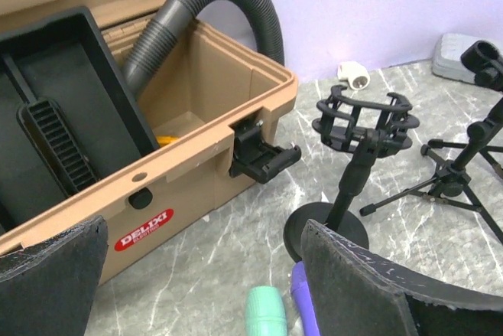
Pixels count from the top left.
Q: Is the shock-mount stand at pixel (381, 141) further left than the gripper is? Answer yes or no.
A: no
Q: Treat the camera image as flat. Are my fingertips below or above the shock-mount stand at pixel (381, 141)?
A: below
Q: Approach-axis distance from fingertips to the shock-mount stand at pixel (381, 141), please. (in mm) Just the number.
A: 141
